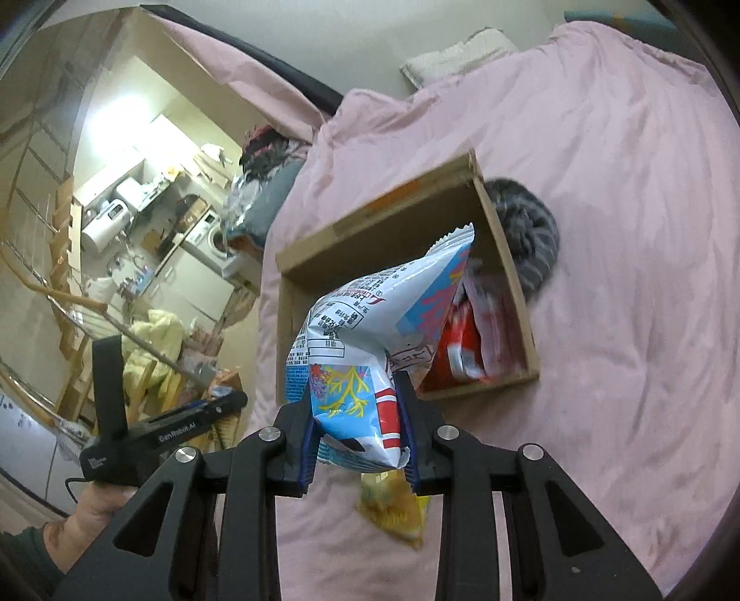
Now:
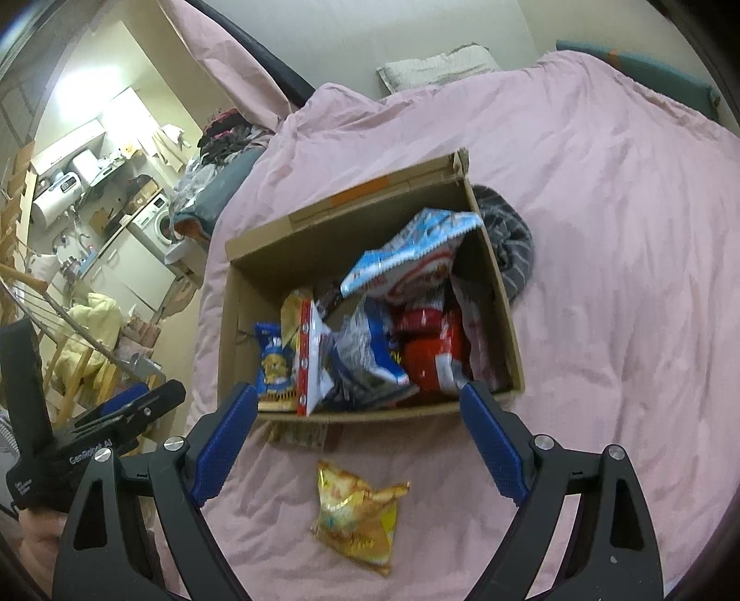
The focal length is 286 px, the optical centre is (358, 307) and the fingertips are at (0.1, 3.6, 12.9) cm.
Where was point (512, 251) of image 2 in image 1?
[534, 240]
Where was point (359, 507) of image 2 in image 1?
[394, 482]
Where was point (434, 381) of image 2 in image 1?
[448, 368]
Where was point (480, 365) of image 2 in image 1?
[495, 352]
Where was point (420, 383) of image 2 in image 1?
[437, 370]
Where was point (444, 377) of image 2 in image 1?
[454, 365]
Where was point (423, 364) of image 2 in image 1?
[440, 353]
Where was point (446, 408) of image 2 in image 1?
[458, 391]
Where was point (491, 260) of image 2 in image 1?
[501, 256]
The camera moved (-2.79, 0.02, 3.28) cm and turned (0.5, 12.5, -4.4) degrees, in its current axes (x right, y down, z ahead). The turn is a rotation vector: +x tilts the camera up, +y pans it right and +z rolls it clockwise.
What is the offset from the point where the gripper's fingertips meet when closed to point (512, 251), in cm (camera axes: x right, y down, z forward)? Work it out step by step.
In image 1: (534, 240)
Lens distortion: too large to triangulate
Depth by eye ≈ 27.5 cm
Right of the camera ≈ 16.9 cm
Down from the camera ≈ -6.1 cm
Offset = (right, down, depth) - fingertips = (16.9, -6.1, 27.5) - (0.1, 3.6, 12.9) = (16.8, -9.7, 14.6) cm
Between the fingers? no
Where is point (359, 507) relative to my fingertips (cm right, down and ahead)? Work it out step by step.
In image 1: (394, 482)
Lens distortion: too large to triangulate
Depth by eye ≈ 17.5 cm
Right of the camera ≈ 0.1 cm
Down from the camera ≈ 14.9 cm
Offset = (right, down, depth) - fingertips = (0.1, 14.9, 17.5) - (0.1, 3.6, 12.9) = (0.0, 11.3, 4.6) cm
Between the fingers? no
